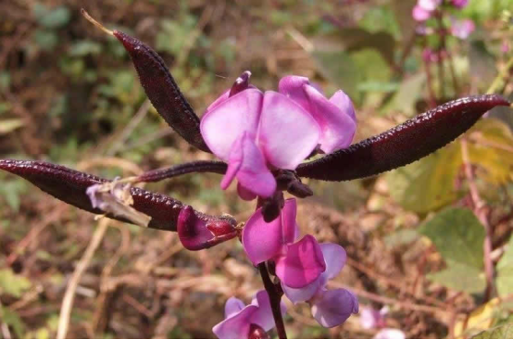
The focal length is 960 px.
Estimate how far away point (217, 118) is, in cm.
23.6
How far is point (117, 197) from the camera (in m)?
0.232
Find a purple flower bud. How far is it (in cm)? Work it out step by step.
Pixel: (202, 231)
Opposite edges: (177, 226), (236, 235)
Size in pixels = √((236 - 177)² + (235 - 226)²) = 60 px
Physical size ≈ 1.5 cm
Depth = focal length × physical size / size in pixels = 960 × 1.5 / 60 = 24.0 cm
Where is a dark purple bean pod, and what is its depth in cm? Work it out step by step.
Pixel: (402, 141)
Opposite edges: (300, 176), (506, 100)
Size in pixels = √((506 - 300)² + (176 - 100)²) = 220 px
Physical size ≈ 5.5 cm
Depth = focal length × physical size / size in pixels = 960 × 5.5 / 220 = 24.0 cm
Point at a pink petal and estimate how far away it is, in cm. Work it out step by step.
Pixel: (286, 132)
Opposite edges: (274, 92), (296, 166)
Size in pixels = √((296 - 274)² + (166 - 92)²) = 77 px
Physical size ≈ 1.9 cm
Depth = focal length × physical size / size in pixels = 960 × 1.9 / 77 = 23.7 cm
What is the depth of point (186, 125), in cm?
24.8
